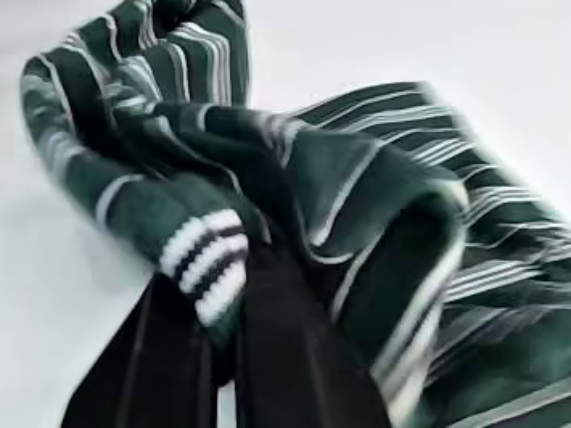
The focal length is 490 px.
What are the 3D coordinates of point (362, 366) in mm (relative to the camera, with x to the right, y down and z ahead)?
(10, 19, 64)

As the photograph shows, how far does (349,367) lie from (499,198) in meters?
0.222

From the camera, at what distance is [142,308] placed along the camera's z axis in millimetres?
67

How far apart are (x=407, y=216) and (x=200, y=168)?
0.043 meters

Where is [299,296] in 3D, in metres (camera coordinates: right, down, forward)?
(0.002, 0.011, 0.068)

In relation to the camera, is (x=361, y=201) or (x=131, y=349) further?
(x=361, y=201)

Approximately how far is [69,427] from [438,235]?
0.062 metres

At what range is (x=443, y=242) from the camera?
8.6 centimetres

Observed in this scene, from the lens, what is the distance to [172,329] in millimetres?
64

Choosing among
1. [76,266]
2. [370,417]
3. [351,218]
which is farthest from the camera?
[76,266]

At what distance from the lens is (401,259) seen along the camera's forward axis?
0.085m

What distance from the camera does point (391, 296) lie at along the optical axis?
0.281ft

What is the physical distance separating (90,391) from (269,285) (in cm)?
2.6

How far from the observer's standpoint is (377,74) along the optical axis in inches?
13.49

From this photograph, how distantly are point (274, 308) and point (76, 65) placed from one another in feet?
0.302

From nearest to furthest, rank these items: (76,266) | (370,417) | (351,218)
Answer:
(370,417) → (351,218) → (76,266)

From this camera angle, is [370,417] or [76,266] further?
[76,266]

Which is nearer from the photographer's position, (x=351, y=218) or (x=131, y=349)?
(x=131, y=349)

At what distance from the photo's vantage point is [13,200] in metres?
0.250

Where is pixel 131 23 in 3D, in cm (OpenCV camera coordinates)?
(-4.7, -5.8, 14.3)

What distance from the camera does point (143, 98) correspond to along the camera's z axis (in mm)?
118

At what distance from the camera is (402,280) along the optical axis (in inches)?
3.36
